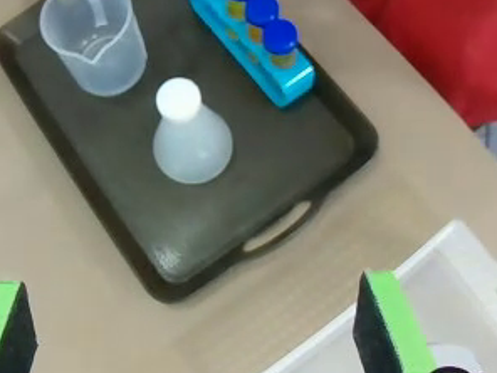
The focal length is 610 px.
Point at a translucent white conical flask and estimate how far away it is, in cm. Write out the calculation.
Pixel: (193, 136)
Edge pixels: (156, 131), (229, 131)
Size in the image = 229 - 156 = 73 px
True size ≈ 7.1 cm
Depth = focal length · true size / size in the image = 610 · 7.1 / 73 = 59.3 cm
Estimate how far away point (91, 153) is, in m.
0.668
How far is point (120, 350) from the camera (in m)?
0.590
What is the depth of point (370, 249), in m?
0.599
